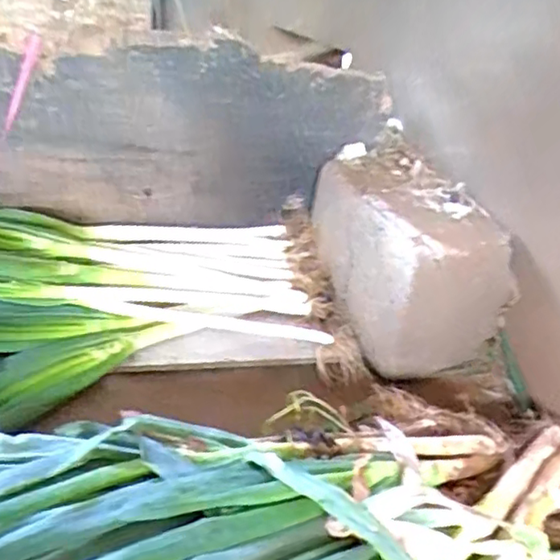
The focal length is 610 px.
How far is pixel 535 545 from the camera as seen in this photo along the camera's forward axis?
0.626 metres

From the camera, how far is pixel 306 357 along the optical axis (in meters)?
0.905

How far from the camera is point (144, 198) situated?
42.88 inches

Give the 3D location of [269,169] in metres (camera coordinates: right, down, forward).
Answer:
(-0.020, -0.201, 1.102)

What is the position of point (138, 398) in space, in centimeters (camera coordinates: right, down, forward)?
(-19.2, 16.1, 82.3)

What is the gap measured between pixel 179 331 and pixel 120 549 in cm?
42.2

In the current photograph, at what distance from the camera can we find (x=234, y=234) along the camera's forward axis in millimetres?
1107

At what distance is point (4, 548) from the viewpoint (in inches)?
19.67

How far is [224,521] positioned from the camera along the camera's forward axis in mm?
546

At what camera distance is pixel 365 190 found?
3.244 feet

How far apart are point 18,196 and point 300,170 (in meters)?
0.484

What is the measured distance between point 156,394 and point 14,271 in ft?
0.836

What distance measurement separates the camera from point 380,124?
110.3cm

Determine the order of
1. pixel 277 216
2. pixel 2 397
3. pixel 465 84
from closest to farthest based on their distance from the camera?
pixel 2 397, pixel 465 84, pixel 277 216

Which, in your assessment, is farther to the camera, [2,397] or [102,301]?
[102,301]

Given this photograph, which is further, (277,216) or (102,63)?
(277,216)

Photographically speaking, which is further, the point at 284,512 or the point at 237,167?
the point at 237,167

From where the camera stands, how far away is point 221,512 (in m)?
0.551

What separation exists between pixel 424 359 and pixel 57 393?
0.532 meters

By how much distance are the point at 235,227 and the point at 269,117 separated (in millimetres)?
207

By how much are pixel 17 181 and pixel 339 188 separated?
0.543m

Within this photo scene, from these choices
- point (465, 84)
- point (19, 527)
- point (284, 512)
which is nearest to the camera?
point (19, 527)

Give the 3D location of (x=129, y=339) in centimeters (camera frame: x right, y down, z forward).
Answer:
(-21.4, 8.6, 86.5)
